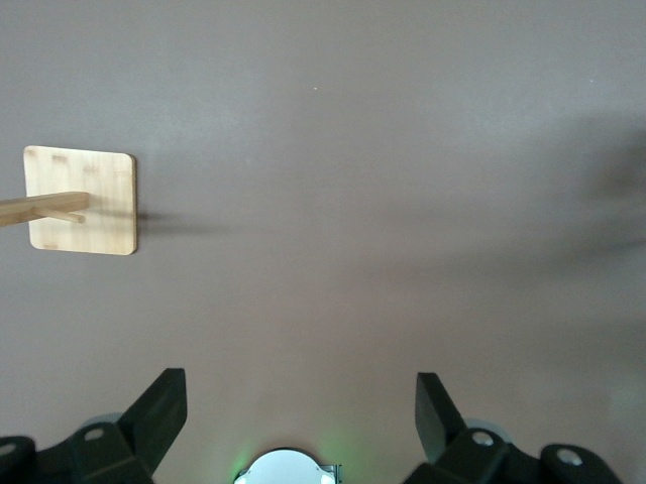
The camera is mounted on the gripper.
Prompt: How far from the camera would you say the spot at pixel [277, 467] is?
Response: 69.5 centimeters or so.

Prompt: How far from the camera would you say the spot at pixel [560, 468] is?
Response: 9.3 centimeters or so.

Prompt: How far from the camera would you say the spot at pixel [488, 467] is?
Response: 9.6 centimeters or so.

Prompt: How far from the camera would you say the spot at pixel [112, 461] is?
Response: 9.7 centimeters or so.

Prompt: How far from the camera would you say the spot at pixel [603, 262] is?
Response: 67.3 centimeters or so.

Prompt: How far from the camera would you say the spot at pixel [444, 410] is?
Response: 12.1 centimeters or so.

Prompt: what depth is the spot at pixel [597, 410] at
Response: Roughly 73.5 centimeters from the viewpoint.

